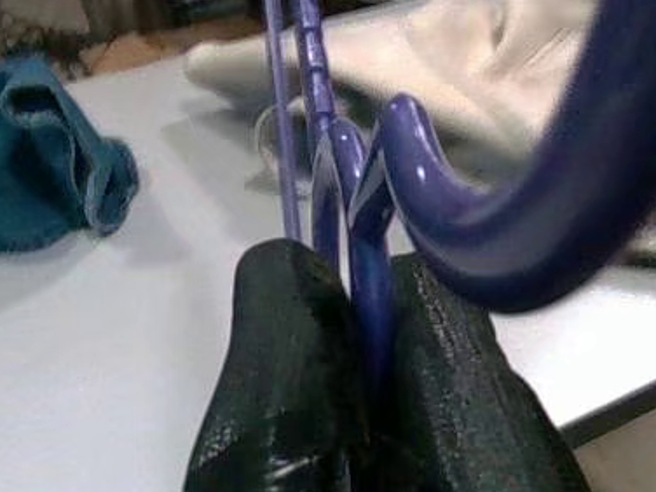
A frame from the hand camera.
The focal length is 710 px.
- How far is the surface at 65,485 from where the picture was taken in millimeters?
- 264 millimeters
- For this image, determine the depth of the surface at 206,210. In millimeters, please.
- 460 millimeters
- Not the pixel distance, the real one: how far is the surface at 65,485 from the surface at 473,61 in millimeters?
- 367 millimeters
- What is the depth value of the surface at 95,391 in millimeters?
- 310 millimeters
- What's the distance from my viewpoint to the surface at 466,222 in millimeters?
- 64 millimeters
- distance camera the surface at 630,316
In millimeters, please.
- 316 millimeters
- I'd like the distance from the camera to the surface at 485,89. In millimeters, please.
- 412 millimeters
